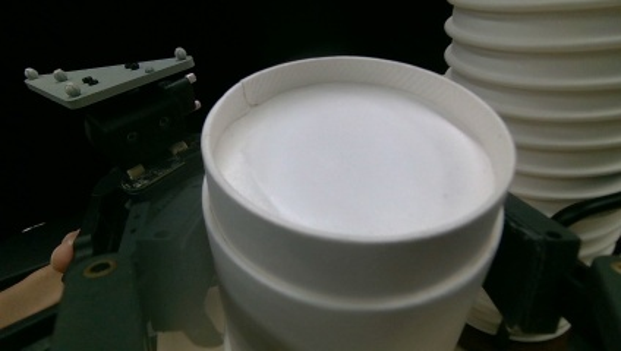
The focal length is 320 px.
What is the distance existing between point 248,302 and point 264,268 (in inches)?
0.43

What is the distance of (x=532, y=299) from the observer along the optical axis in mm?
73

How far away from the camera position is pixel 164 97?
0.179 m

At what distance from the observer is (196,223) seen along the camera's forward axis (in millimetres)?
72

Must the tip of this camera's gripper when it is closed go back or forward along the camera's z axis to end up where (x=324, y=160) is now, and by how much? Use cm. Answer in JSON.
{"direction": "back", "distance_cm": 3.8}

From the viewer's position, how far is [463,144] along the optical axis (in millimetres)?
78

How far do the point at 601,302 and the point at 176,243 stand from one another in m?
0.086

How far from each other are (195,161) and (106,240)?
6.3 cm

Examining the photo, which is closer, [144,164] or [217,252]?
[217,252]

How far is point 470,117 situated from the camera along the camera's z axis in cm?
8.0

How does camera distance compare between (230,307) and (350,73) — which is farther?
(350,73)

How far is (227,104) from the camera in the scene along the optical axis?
3.06 inches

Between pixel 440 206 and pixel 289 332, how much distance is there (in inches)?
1.58

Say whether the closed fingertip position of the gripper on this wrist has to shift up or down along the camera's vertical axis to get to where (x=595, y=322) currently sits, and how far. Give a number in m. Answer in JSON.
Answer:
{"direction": "down", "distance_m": 0.022}

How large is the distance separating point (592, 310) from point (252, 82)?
0.092m

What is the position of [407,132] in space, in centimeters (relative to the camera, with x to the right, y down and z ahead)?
(2.5, -1.1, 8.1)

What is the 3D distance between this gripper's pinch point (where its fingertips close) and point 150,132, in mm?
121

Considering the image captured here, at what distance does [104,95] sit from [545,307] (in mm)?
189

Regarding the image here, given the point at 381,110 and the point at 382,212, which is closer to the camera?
the point at 382,212

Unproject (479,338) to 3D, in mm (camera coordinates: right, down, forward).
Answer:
(107, 102, 198)

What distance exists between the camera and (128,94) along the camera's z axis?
172mm

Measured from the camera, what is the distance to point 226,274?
0.067m

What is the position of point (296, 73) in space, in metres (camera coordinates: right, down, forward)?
(-0.004, -0.029, 0.091)

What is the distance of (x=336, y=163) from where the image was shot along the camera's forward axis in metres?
0.073

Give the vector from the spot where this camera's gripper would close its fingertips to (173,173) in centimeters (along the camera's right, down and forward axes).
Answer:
(-8.7, -1.0, 6.9)

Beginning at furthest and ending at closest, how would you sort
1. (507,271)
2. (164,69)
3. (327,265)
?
1. (164,69)
2. (507,271)
3. (327,265)

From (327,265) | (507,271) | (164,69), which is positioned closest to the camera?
(327,265)
